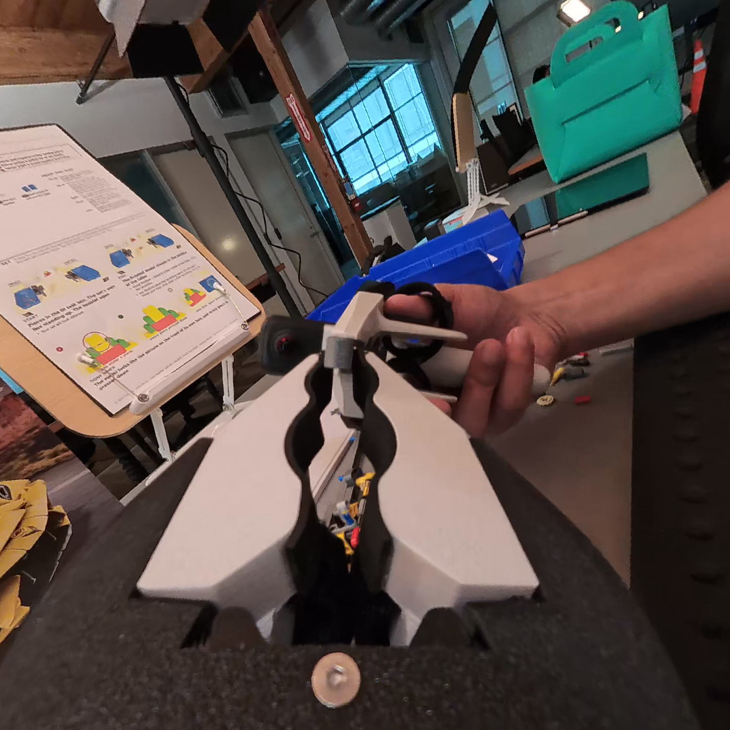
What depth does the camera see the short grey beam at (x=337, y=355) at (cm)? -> About 12.5 centimetres
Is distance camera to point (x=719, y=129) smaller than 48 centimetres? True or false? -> False
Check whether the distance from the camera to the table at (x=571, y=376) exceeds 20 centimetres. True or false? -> True
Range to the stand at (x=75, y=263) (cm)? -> About 52.7 centimetres
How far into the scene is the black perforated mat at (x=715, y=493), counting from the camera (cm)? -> About 18.7 centimetres
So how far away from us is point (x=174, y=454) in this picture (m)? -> About 0.611 metres
